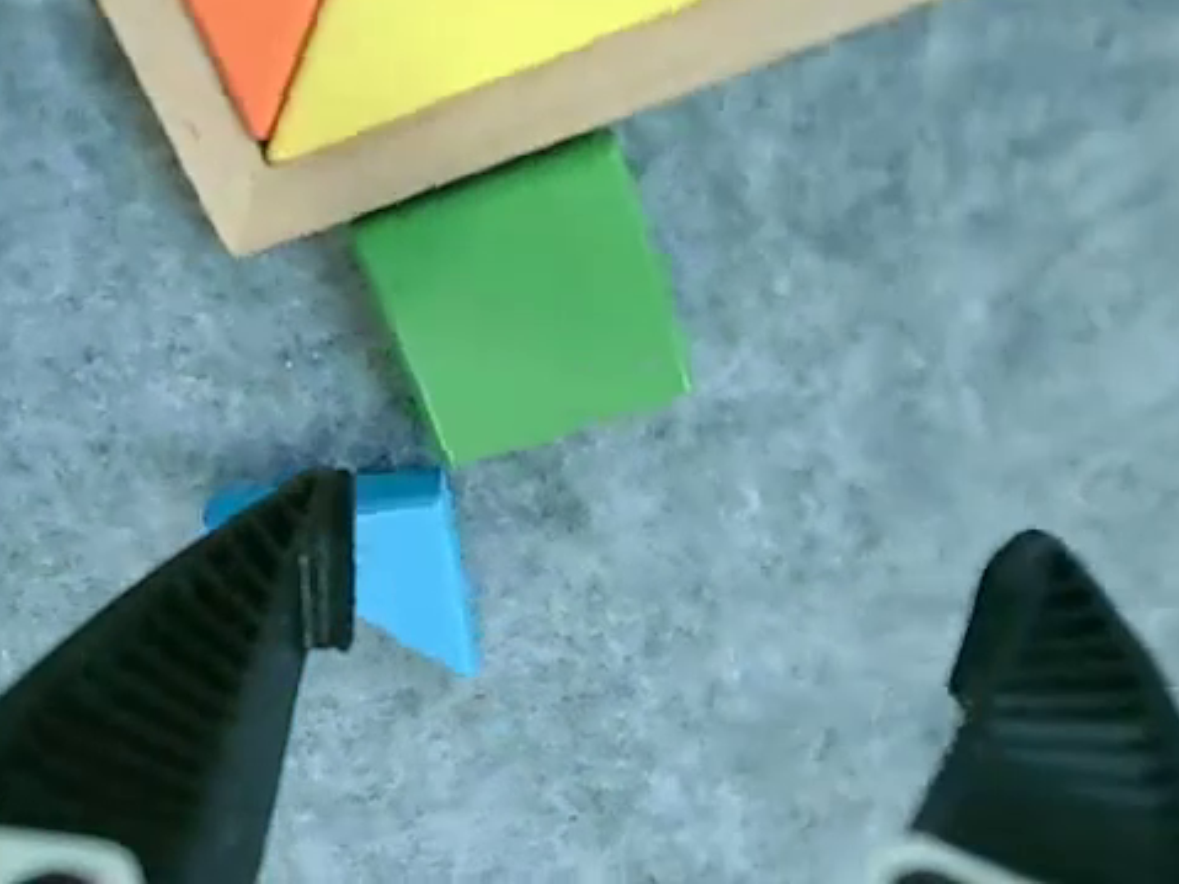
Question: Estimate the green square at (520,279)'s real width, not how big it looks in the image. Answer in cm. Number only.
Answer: 3.4

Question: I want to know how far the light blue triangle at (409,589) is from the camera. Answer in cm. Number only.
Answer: 15.8

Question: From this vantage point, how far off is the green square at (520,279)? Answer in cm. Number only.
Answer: 13.8

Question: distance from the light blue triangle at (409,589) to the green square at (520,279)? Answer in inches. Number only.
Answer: 2.0

